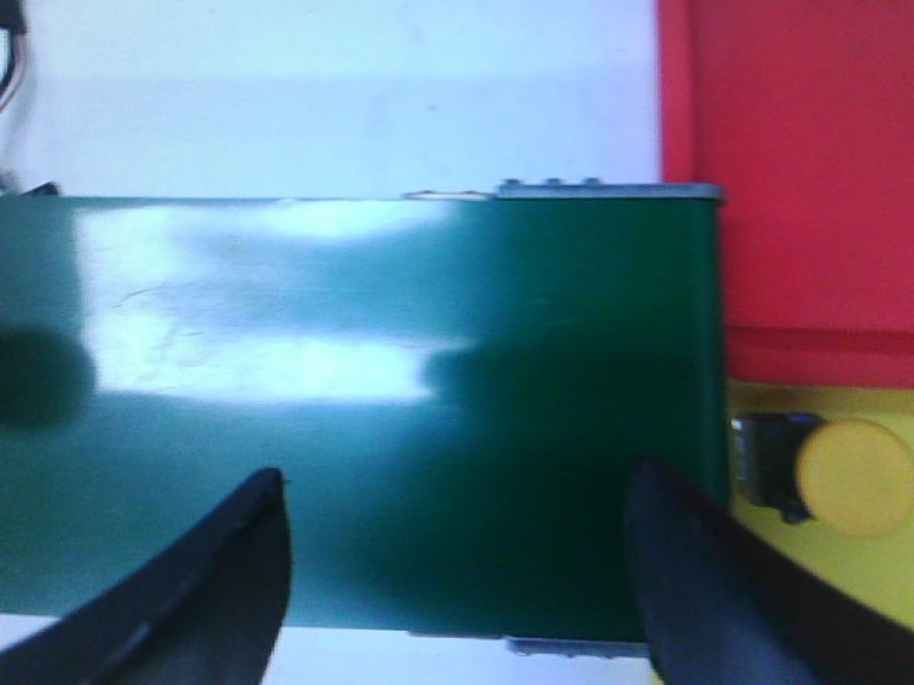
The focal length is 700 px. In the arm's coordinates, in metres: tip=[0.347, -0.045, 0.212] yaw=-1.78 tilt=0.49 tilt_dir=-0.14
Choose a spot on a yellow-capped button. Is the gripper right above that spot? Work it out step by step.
Yellow-capped button: at (854, 467)
Going straight down, the gripper lands at: (482, 467)
Error right in the picture ~ 0.121 m
Error up in the picture ~ -0.001 m
Picture right, in the arm's axes = (cos(yaw), sin(yaw)) = (cos(-1.78), sin(-1.78)) = (-0.208, -0.978)
Picture up, in the arm's axes = (-sin(yaw), cos(yaw)) = (0.978, -0.208)
Move = error right * picture right + error up * picture up = 0.121 * (-0.208, -0.978) + (-0.001) * (0.978, -0.208) = (-0.026, -0.118) m
New position = tip + move = (0.347, -0.045) + (-0.026, -0.118) = (0.321, -0.163) m
Length of the move = sqrt((-0.026)**2 + (-0.118)**2) = 0.121 m
Lined up (within 0.02 m)? 0.121 >= 0.02, so no
